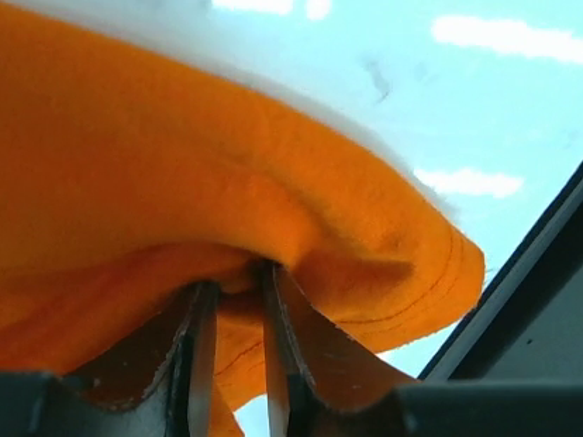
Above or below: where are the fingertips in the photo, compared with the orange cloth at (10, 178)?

below

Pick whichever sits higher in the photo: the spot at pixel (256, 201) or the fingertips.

the spot at pixel (256, 201)

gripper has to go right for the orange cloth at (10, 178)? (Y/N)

N

